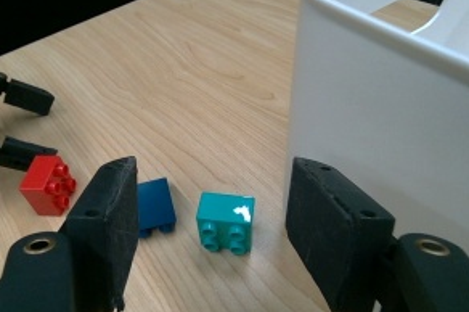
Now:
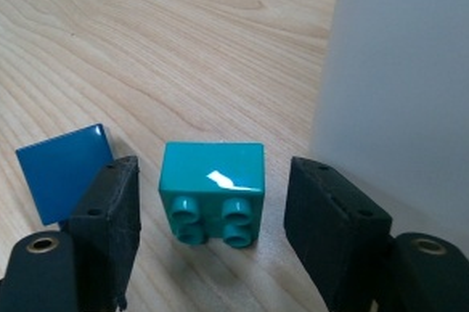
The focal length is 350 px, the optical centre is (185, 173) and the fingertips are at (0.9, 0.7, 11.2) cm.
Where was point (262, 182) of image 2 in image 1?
[251, 218]
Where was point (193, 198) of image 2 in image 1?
[214, 223]
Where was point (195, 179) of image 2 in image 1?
[215, 212]
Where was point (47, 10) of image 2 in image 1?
[125, 87]
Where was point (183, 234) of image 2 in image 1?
[207, 243]
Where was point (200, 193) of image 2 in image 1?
[218, 221]
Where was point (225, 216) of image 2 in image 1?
[230, 234]
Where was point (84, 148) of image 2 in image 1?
[155, 191]
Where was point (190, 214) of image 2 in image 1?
[211, 232]
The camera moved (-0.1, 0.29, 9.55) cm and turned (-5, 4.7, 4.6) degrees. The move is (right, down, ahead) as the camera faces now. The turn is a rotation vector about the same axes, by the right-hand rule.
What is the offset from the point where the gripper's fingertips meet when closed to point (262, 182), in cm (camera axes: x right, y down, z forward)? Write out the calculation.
In image 1: (251, 218)
Lens distortion: small
With the camera's turn undone = (251, 218) rotated by (5, -4.7, -4.6) degrees = (223, 183)
Shift in x = 223 - 262 = -39 px
Pixels from centre = 223 - 185 = 38 px
Depth = (focal length * move right - pixels from centre * move ahead) / shift = (350 * (-0.1) - 38 * 9.55) / (-39) = (-35 - 362.9) / (-39) = -397.9 / (-39) = 10.2 cm
Right of the camera = (x - centre x) * depth / focal length = (262 - 185) * 10.2 / 350 = 2.2 cm
Down from the camera = (y - centre y) * depth / focal length = (182 - 173) * 10.2 / 350 = 0.3 cm
Offset = (right, down, depth) - fingertips = (2.2, 0.3, 10.2) - (0.9, 0.7, 11.2) = (1.3, -0.4, -1.0) cm
Between the fingers? yes
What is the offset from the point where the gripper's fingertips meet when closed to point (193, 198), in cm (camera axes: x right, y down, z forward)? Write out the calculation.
In image 1: (214, 223)
Lens distortion: small
With the camera's turn undone = (214, 223) rotated by (5, -4.7, -4.6) degrees = (188, 191)
Shift in y = 191 - 198 = -7 px, too small to triangulate
Depth ≈ 10.6 cm
Right of the camera = (x - centre x) * depth / focal length = (193 - 185) * 10.6 / 350 = 0.2 cm
Down from the camera = (y - centre y) * depth / focal length = (198 - 173) * 10.6 / 350 = 0.8 cm
Offset = (right, down, depth) - fingertips = (0.2, 0.8, 10.6) - (0.9, 0.7, 11.2) = (-0.7, 0.1, -0.6) cm
Between the fingers? yes
